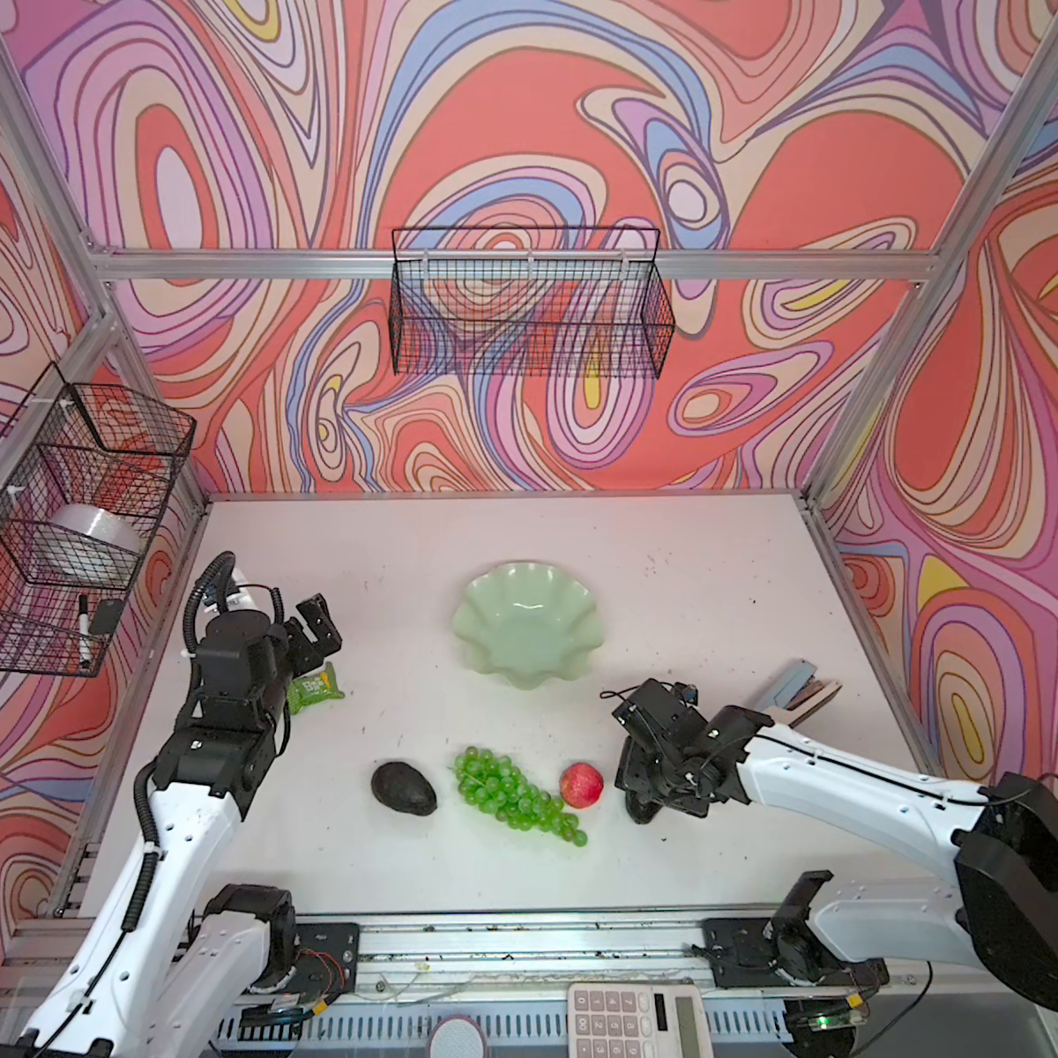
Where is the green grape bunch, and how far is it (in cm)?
(490, 780), 82.8 cm
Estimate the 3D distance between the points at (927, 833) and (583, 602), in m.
0.607
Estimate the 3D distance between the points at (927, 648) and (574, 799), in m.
0.599
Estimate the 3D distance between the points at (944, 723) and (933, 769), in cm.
7.1
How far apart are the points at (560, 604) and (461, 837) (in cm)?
38.1
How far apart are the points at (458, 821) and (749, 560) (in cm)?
67.9
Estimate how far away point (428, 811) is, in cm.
83.4
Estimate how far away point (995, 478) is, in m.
0.847
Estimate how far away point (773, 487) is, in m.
1.294
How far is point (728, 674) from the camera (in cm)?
99.9
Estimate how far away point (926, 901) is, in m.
0.530
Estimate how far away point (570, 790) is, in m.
0.837
